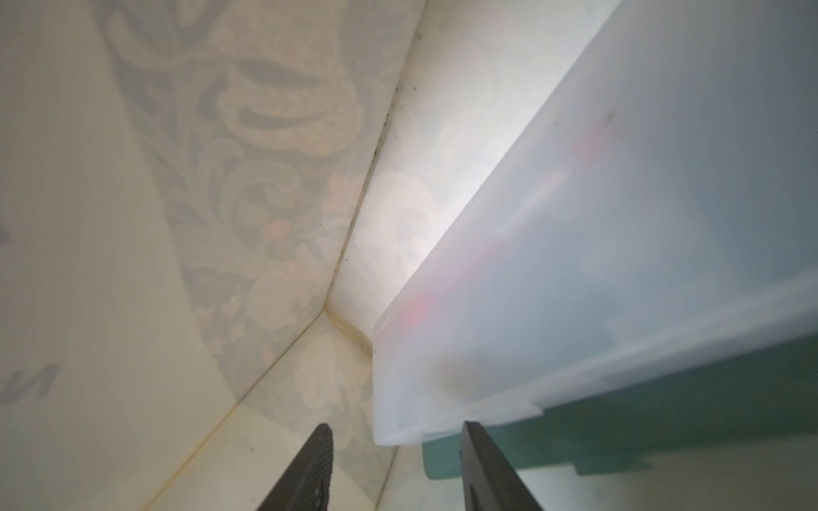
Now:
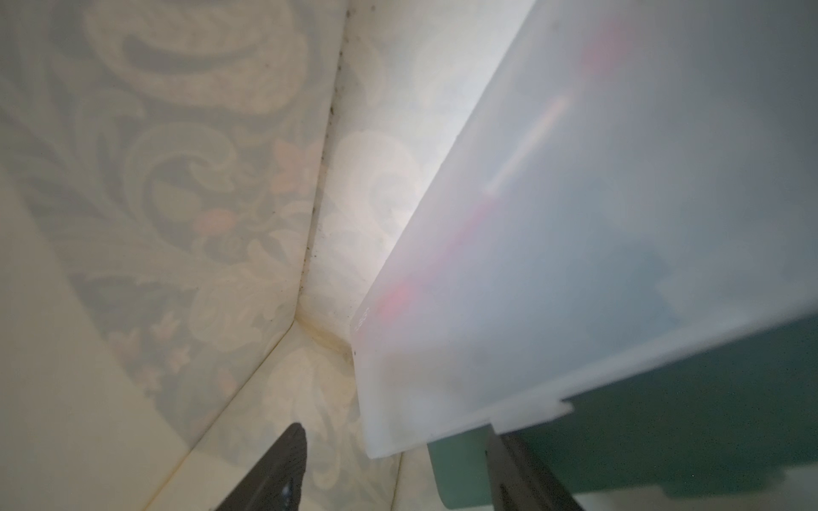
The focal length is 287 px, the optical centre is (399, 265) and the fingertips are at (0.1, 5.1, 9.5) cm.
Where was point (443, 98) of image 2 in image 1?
[460, 160]
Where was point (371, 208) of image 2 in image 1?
[395, 231]
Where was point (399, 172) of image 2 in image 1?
[420, 208]
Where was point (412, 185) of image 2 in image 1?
[429, 220]
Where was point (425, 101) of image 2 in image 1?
[447, 160]
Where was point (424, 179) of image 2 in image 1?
[440, 217]
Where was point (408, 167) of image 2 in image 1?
[428, 205]
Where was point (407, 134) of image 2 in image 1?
[430, 181]
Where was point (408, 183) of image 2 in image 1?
[426, 218]
